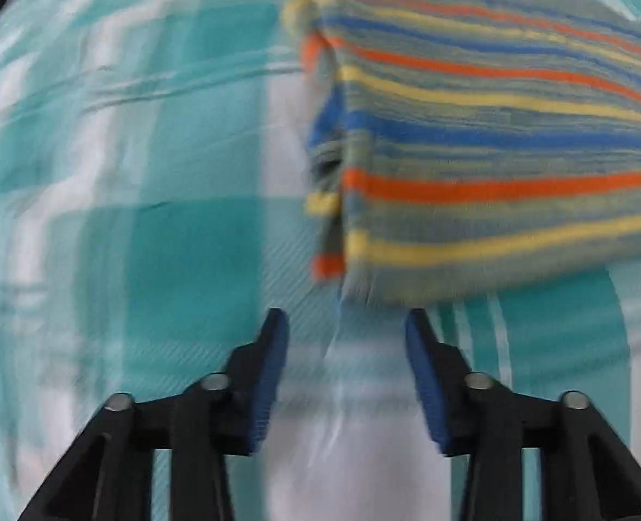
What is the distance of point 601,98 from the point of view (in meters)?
0.147

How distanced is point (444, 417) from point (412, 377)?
1.84 inches

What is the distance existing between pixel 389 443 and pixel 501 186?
0.118 m

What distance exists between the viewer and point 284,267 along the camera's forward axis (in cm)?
13.4

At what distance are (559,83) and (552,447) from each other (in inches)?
8.22

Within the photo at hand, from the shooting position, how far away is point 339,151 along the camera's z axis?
0.137 m

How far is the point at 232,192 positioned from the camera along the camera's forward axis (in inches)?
5.67

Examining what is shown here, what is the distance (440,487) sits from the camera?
102 mm

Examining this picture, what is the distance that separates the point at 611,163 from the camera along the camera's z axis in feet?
0.434

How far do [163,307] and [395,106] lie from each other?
0.139 m

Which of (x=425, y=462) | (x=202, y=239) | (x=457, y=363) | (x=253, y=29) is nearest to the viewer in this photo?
(x=457, y=363)

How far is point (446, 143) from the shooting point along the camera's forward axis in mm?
140

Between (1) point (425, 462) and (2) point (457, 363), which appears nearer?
(2) point (457, 363)

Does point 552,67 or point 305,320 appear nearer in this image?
point 305,320

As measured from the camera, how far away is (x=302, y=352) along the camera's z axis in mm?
123

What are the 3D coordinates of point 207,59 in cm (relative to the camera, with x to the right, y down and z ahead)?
(-7.2, -12.1, 17.1)

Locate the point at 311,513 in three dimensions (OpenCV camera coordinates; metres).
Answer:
(-0.005, 0.098, 0.103)

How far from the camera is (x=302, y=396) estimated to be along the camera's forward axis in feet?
0.387

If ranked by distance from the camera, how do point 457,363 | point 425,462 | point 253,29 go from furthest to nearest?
point 253,29 > point 425,462 > point 457,363

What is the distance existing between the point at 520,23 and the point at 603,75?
0.255ft

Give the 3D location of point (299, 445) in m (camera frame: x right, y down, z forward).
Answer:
(-0.009, 0.069, 0.112)

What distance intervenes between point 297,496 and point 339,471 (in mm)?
20

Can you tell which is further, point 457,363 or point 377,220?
point 377,220
